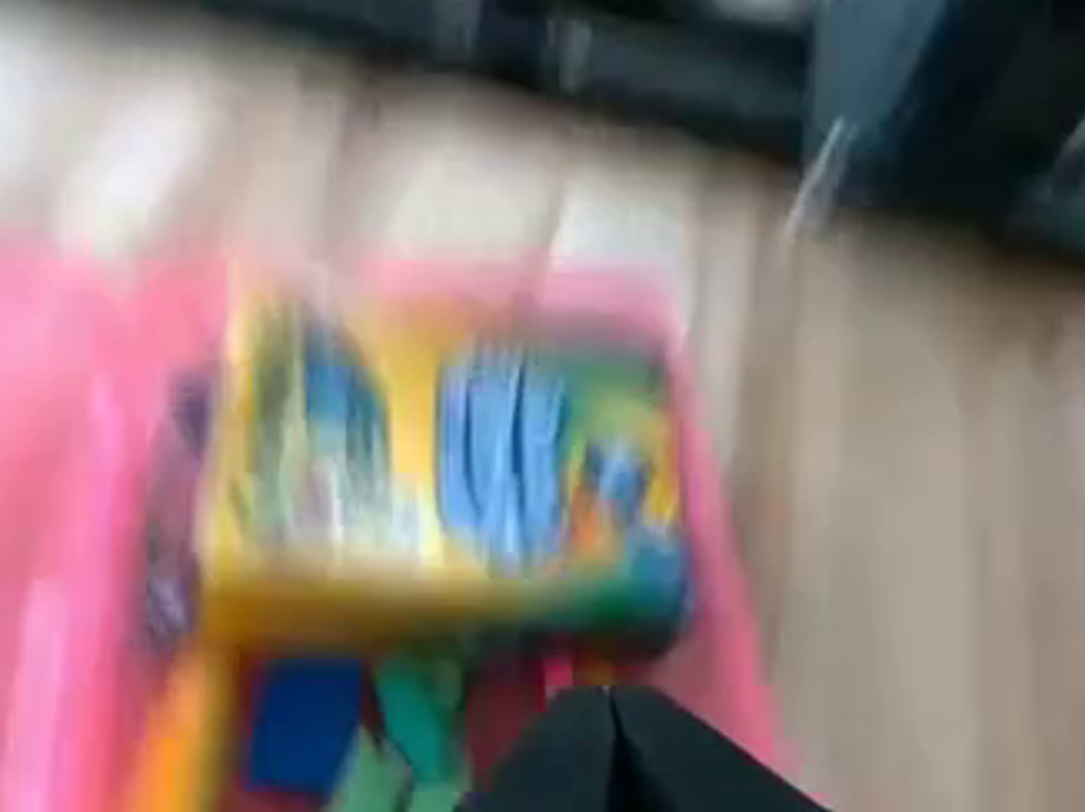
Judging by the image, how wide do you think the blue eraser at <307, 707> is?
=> around 1.9 cm
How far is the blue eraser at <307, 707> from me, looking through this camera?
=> around 20.5 cm
